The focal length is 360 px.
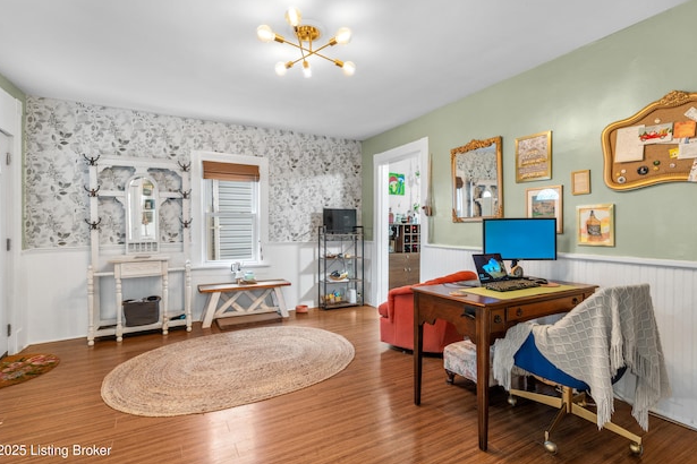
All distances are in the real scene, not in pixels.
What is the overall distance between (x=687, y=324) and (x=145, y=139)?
17.5 ft

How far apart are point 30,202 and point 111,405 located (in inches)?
104

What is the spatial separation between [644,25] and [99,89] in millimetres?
4700

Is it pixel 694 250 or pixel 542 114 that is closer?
pixel 694 250

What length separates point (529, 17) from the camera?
2.41 meters

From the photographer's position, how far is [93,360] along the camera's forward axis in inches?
132

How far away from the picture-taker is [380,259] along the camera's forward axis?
17.9ft

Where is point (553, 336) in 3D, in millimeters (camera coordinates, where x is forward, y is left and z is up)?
(1887, -1069, -546)

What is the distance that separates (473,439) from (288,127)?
4.27 m

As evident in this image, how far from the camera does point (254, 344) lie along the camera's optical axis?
3750 mm

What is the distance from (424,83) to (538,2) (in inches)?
52.4

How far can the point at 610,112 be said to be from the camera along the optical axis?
8.67 feet

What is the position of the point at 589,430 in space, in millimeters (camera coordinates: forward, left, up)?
(2210, -1471, -1212)

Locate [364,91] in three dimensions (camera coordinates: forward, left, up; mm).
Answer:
(3706, -163, 1452)

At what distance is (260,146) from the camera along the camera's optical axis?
5058mm

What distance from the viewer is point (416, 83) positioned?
11.5ft

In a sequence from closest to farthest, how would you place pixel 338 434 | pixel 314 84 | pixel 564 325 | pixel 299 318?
pixel 564 325 → pixel 338 434 → pixel 314 84 → pixel 299 318

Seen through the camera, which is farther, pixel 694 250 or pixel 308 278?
pixel 308 278

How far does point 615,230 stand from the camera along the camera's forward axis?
2624 mm

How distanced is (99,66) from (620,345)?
4.23m

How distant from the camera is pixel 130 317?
3.99 m

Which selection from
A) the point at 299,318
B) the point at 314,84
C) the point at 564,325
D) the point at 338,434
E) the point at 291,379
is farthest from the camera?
the point at 299,318

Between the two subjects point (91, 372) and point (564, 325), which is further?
point (91, 372)
